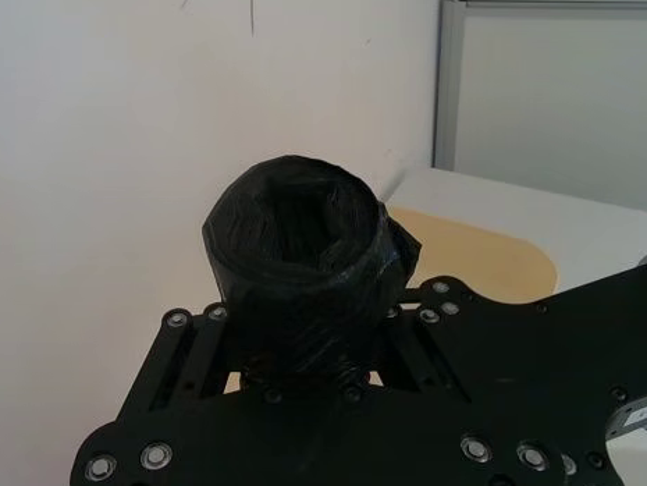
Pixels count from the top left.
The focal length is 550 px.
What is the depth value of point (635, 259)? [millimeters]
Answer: ~672 mm.
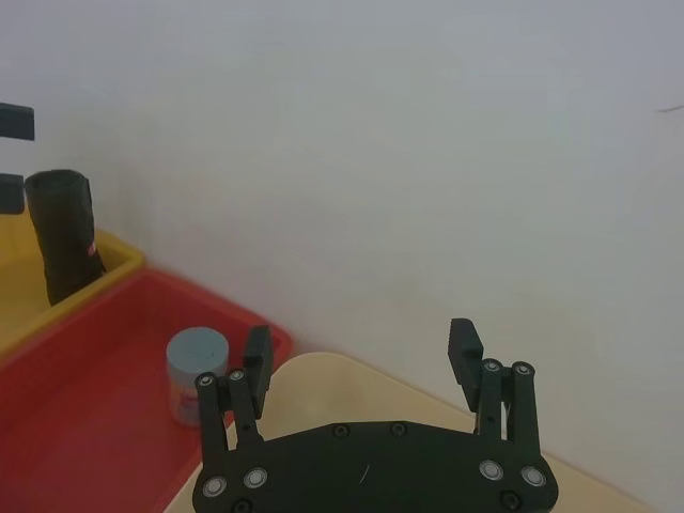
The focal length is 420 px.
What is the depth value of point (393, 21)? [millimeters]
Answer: ~252 mm.
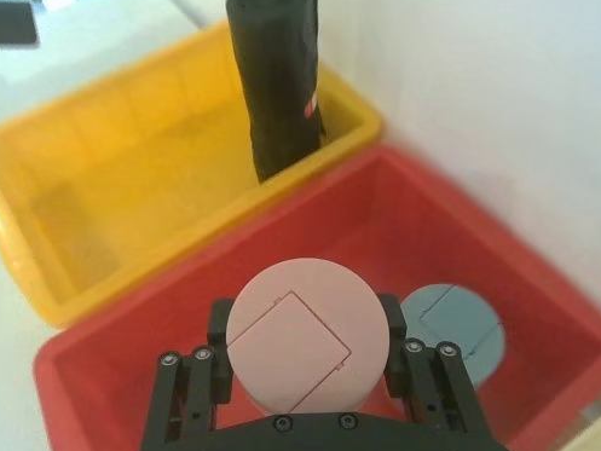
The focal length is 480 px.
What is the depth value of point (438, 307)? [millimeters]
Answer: ~223 mm.
